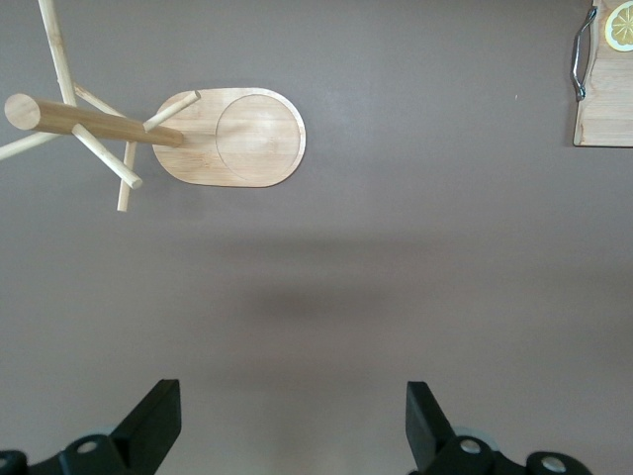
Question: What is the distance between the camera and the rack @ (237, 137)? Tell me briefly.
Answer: Looks like 0.534m.

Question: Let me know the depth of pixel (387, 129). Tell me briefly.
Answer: About 0.539m.

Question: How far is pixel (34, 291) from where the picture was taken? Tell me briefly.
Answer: I'd say 0.595m.

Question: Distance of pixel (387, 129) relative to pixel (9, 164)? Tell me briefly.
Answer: It comes to 0.550m.

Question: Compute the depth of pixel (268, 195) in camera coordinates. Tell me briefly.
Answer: Somewhere near 0.560m.

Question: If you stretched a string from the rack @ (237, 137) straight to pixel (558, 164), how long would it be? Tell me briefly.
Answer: It comes to 0.459m.

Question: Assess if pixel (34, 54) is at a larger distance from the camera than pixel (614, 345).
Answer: no

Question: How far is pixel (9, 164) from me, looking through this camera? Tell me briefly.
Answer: Looks like 0.554m.

